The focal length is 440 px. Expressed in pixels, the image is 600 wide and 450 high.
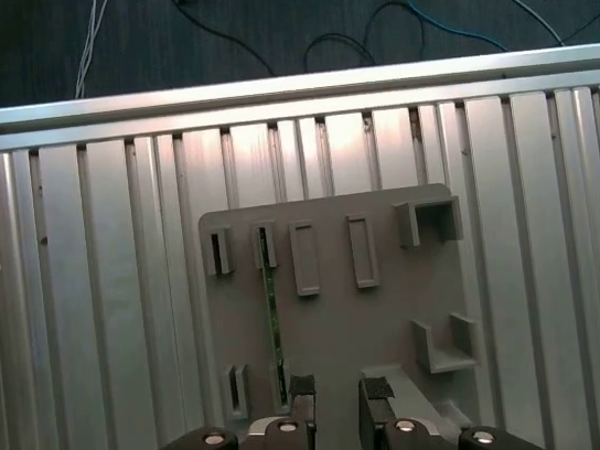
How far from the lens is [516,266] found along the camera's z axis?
361 mm

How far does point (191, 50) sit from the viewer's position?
4.017 feet

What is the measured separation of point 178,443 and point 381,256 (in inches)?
10.69

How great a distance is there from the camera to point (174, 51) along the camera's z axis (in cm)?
122.5

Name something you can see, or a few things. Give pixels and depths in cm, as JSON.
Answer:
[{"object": "ribbed aluminium table", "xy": [103, 288], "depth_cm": 36.0}, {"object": "grey fixture plate", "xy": [390, 322], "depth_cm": 35.2}]

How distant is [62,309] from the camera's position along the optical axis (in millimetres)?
359

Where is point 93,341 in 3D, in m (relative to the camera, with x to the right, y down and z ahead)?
(-0.169, 0.095, 0.357)

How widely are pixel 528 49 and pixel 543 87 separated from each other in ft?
3.428

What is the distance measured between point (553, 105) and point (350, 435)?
32.9 cm

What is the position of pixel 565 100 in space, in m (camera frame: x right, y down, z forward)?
(0.227, -0.106, 0.366)

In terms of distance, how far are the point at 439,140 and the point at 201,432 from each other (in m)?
0.323

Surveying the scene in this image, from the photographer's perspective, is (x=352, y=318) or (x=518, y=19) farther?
(x=518, y=19)

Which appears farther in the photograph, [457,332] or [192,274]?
[192,274]

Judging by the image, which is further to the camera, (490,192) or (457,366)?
(490,192)

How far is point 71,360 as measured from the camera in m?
0.357

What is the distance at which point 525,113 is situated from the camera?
1.203 feet

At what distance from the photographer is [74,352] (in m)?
0.357

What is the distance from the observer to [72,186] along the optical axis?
364mm
